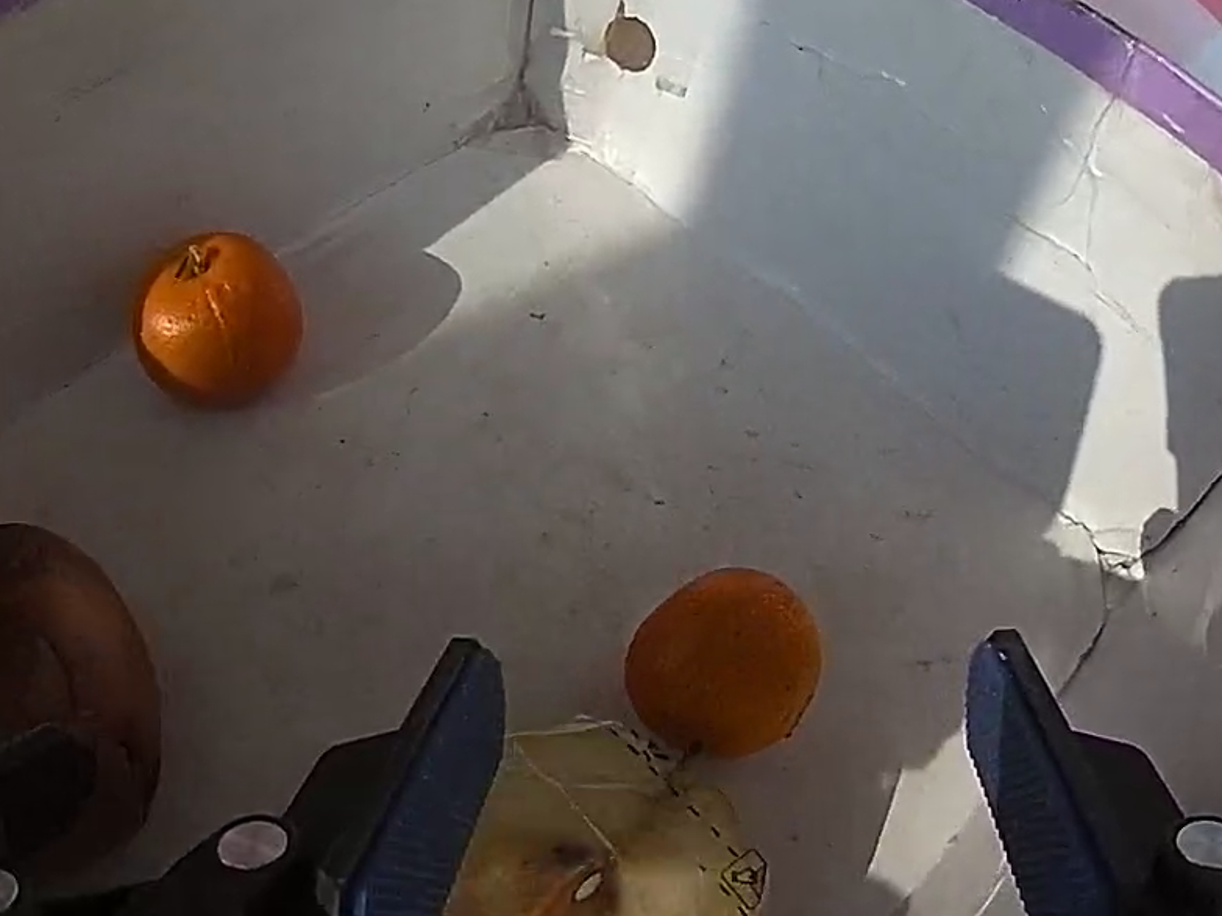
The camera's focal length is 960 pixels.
Suppose a lens blur is added that grows stronger with distance from the camera. Which of the wrinkled red-brown apple or the larger orange near 219,322 would be more blurred?

The larger orange

In image coordinates where x increases rightward, what sign, negative or positive, does the horizontal displacement from the small orange near 726,660 to the larger orange near 219,322 have?

Negative

Suppose a robot must pull the wrinkled red-brown apple, not push it, so it ends up further off-centre in the image. Which side of the wrinkled red-brown apple should the gripper hold, right or left?

Left

To avoid crossing, the arm entering from the image's right edge should take which object, the wrinkled red-brown apple or the small orange near 726,660?

The small orange

Suppose a haze effect is added that grows stronger toward the bottom of the picture; which of the wrinkled red-brown apple or the larger orange near 219,322 looks hazier?

The wrinkled red-brown apple

Cropping in from just one edge, from which edge, top or bottom, would the wrinkled red-brown apple survive longer than the larger orange near 219,322?

Top

